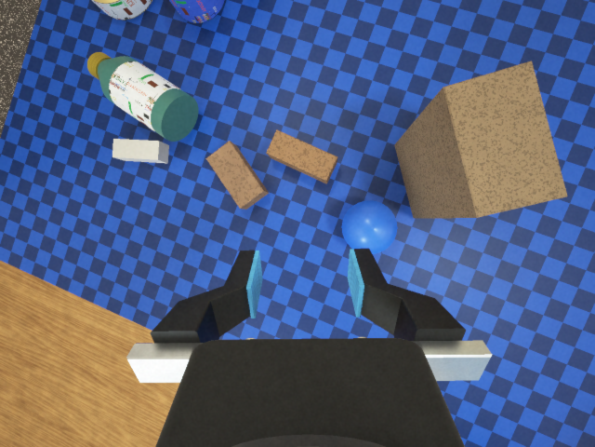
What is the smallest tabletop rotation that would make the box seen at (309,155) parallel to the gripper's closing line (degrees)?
27
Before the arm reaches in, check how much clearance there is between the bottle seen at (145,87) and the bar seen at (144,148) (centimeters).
0.8
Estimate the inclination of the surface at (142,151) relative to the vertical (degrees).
90
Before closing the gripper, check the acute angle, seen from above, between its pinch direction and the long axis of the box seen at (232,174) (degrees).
56
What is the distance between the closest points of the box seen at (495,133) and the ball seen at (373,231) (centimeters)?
2.5
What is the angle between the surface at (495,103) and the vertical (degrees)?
90
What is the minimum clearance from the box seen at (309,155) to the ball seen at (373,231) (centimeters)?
3.9
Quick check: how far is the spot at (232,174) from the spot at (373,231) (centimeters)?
16.6
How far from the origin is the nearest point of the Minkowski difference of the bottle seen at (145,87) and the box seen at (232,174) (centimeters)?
4.9
